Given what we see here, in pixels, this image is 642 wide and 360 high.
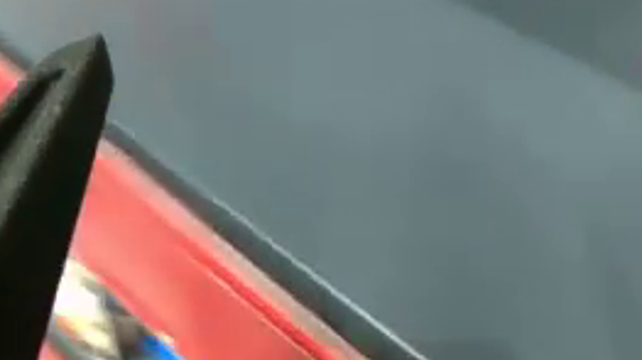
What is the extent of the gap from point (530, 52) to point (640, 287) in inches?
3.95

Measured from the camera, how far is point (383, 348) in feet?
0.750

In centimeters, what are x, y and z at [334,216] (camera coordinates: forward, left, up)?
(25.2, -0.5, -1.0)

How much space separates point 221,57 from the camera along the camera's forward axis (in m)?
0.297

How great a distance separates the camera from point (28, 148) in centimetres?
10.0

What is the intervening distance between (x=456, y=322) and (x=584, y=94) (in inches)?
3.99

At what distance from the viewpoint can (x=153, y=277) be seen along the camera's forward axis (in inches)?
10.98

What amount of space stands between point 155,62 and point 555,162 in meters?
0.146

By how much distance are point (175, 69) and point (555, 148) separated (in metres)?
0.137

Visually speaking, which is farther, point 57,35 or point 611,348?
point 57,35

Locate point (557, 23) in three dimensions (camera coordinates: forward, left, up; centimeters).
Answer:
(30.1, -9.1, 6.0)

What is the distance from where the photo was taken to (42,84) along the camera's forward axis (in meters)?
0.111

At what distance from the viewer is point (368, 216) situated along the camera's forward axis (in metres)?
0.251

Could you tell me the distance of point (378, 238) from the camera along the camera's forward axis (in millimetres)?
246

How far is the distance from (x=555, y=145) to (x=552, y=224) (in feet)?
0.106

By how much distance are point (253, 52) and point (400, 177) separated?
0.079 meters

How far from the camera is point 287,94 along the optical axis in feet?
0.934

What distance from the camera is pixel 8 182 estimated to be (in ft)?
0.312

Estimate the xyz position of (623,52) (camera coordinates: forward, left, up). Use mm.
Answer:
(290, -112, 47)

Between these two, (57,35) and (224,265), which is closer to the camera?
(224,265)
